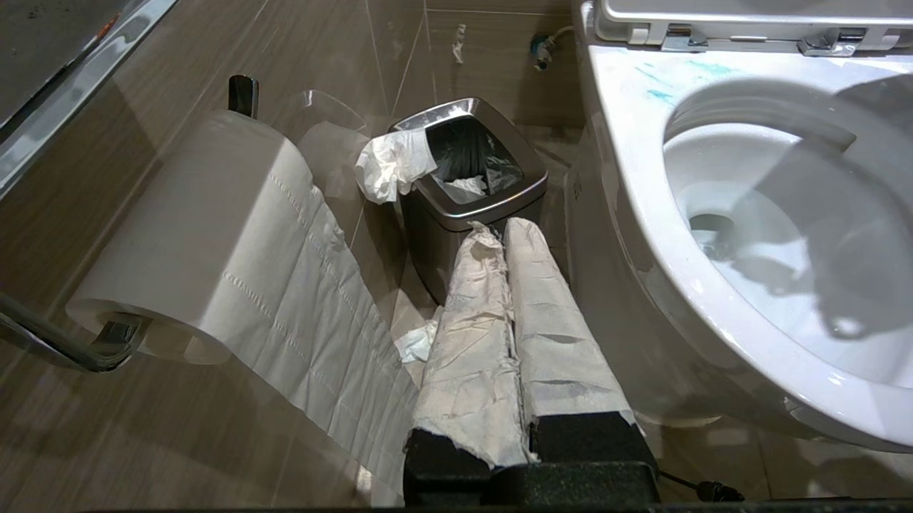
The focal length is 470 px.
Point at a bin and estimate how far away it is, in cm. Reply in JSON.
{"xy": [456, 214], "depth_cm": 59.8}
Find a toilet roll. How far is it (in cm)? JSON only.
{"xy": [193, 235], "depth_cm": 18.1}
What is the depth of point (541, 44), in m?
0.959
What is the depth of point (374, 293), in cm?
72.5
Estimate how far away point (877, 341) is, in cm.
45.3
